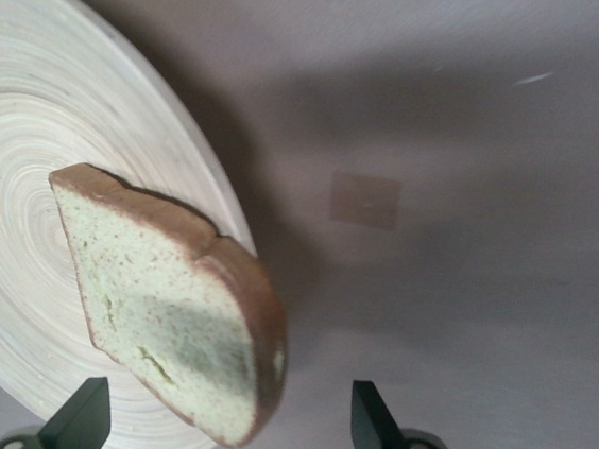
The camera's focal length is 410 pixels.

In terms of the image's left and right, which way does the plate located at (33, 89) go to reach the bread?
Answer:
right
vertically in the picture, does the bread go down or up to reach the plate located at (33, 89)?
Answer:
up
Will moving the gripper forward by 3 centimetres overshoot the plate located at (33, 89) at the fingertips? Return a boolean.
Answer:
false
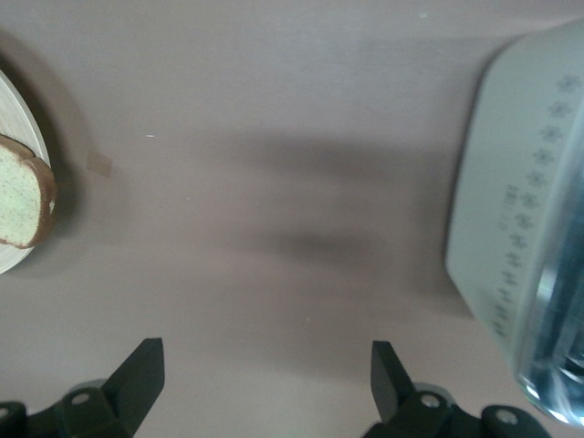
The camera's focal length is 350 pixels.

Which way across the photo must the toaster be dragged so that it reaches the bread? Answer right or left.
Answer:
left
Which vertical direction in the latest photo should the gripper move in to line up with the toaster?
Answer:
up
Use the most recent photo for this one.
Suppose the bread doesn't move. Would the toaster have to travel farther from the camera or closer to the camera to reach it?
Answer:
farther
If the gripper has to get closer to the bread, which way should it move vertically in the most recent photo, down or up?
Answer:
up
